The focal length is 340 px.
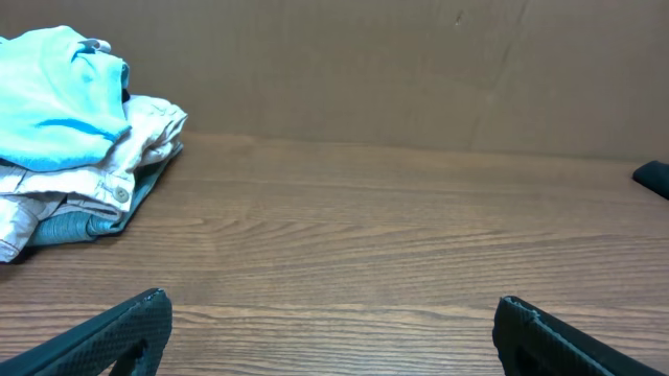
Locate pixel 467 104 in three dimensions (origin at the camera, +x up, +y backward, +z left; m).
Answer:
(0.150, -0.606, -0.236)

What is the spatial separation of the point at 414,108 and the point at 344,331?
0.433 m

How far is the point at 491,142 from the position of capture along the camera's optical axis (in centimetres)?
65.6

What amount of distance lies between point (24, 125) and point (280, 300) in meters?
0.267

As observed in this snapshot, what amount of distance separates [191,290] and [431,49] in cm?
48.7

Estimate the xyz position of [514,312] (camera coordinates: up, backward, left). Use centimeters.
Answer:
(-3.2, -8.6, -4.6)

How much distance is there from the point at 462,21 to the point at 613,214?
0.371 m

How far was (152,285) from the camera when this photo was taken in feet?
0.989

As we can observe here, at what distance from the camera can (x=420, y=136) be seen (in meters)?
0.635

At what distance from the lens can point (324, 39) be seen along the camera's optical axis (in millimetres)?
523

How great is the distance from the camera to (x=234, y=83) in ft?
1.805

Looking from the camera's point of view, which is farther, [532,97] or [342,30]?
[532,97]

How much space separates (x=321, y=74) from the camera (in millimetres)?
553

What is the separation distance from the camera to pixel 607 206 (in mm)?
525

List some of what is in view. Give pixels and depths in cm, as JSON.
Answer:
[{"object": "brown cardboard wall", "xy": [419, 63], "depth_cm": 55.6}, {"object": "T-shirt", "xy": [52, 99], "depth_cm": 30.5}]

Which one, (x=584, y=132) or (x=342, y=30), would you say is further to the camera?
(x=584, y=132)

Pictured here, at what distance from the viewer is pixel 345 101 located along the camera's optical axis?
58.4cm

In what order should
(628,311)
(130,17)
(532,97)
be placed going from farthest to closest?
(532,97) > (130,17) > (628,311)
